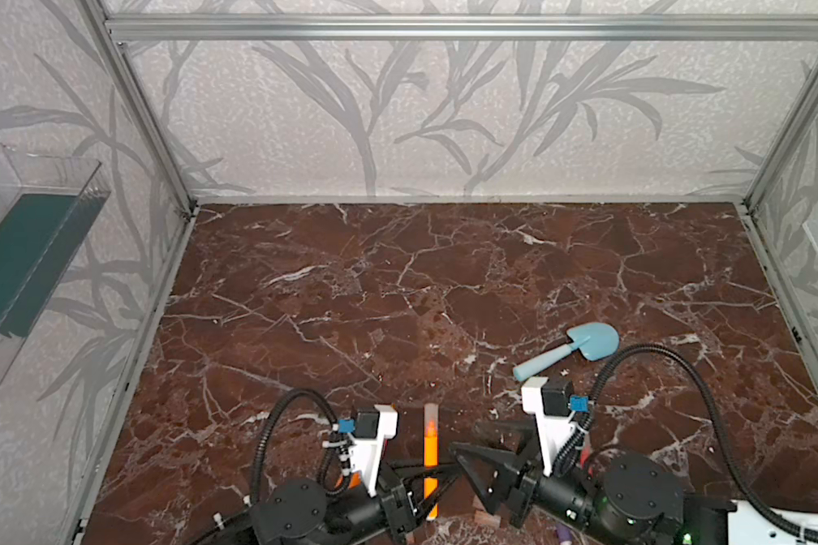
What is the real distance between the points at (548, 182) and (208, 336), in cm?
72.6
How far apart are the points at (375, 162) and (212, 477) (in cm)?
64.5
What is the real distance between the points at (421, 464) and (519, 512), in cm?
15.1
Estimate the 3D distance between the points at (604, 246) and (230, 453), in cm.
76.3
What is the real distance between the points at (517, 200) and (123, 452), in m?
0.831
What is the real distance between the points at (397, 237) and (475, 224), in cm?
16.1
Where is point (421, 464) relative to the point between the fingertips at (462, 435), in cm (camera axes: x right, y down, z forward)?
-4.6, 4.5, 3.4
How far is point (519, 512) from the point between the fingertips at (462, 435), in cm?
10.9
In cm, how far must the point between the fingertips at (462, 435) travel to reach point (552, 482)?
11.4
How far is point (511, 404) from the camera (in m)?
0.955
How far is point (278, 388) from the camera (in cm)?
97.4
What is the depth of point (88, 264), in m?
0.958
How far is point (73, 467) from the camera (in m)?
0.911
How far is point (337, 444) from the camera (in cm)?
65.0
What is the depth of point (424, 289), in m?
1.096
